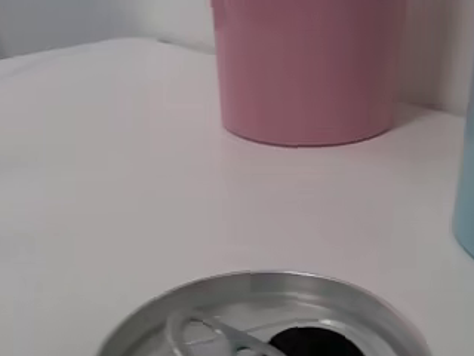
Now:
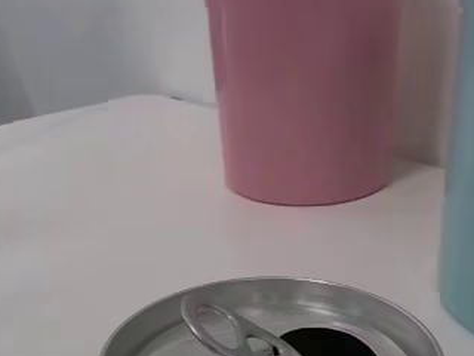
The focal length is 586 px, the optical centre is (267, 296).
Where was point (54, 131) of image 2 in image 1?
[36, 73]
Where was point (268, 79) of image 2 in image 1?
[272, 6]
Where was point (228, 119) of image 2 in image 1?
[227, 52]
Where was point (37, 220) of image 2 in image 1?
[21, 159]
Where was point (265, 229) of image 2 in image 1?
[266, 170]
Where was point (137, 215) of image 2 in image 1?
[128, 155]
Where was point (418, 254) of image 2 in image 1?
[430, 196]
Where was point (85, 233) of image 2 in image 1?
[72, 172]
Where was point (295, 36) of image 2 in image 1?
out of view
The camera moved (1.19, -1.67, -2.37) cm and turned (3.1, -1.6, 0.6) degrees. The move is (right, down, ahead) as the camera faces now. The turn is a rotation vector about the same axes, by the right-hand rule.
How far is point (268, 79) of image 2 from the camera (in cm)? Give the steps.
In image 1: (272, 6)
Lens distortion: small
Without the rotation = (272, 6) rotated by (-3.1, 1.6, -0.6) degrees = (285, 44)
Shift in y = 44 - 79 = -35 px
Pixels from centre = 44 - 296 = -252 px
Depth = (focal length * move down - pixels from centre * move ahead) / shift = (586 * (-1.67) - (-252) * (-2.37)) / (-35) = (-978.62 - 597.24) / (-35) = -1575.86 / (-35) = 45.0 cm
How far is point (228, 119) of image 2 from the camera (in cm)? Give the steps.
In image 1: (227, 52)
Lens distortion: small
Without the rotation = (227, 52) rotated by (-3.1, 1.6, -0.6) degrees = (242, 89)
Shift in y = 89 - 119 = -30 px
Pixels from centre = 89 - 296 = -207 px
Depth = (focal length * move down - pixels from centre * move ahead) / shift = (586 * (-1.67) - (-207) * (-2.37)) / (-30) = (-978.62 - 490.59) / (-30) = -1469.21 / (-30) = 49.0 cm
